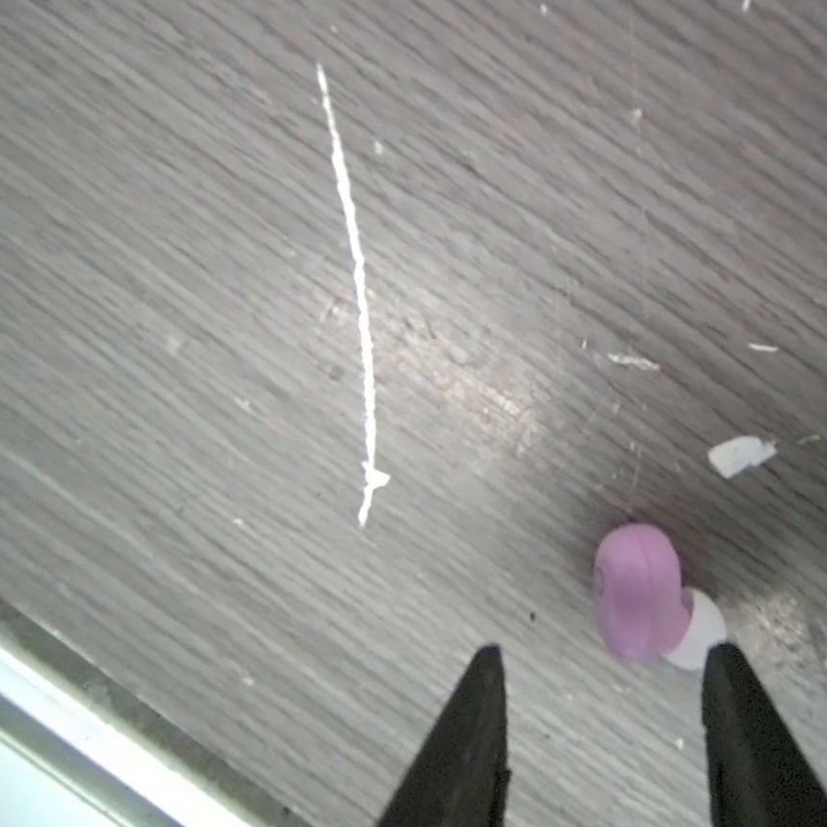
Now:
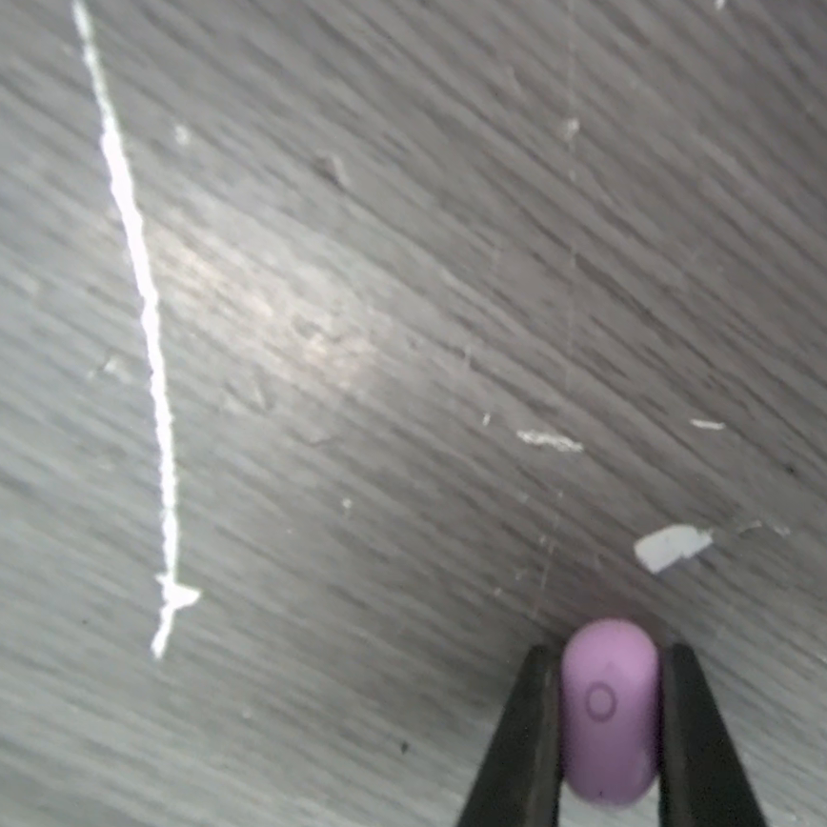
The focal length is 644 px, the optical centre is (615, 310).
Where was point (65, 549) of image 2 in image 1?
[307, 440]
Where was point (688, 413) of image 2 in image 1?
[746, 338]
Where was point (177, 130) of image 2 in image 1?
[376, 145]
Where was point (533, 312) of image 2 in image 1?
[615, 258]
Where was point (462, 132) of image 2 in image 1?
[558, 127]
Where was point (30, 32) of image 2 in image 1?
[295, 93]
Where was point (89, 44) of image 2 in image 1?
[326, 95]
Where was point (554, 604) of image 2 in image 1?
[644, 501]
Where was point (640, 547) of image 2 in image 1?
[713, 454]
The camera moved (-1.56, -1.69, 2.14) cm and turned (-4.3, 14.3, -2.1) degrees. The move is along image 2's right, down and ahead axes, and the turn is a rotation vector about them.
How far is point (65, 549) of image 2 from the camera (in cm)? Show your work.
Same point in image 1: (307, 440)
Lens distortion: small, but non-square pixels can throw off triangulation
Depth by eye ≈ 8.2 cm
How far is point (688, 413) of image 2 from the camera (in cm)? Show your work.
Same point in image 1: (746, 338)
Lens distortion: small
Without the rotation = (746, 338) rotated by (4.3, -14.3, 2.1) degrees = (583, 291)
Disparity in y = 291 - 413 = -122 px
Pixels from centre = 291 - 310 = -19 px
Depth = (focal length * move down - pixels from centre * move ahead) / disparity = (644 * (-1.69) - (-19) * 2.14) / (-122) = (-1088.36 - (-40.66)) / (-122) = -1047.7 / (-122) = 8.6 cm
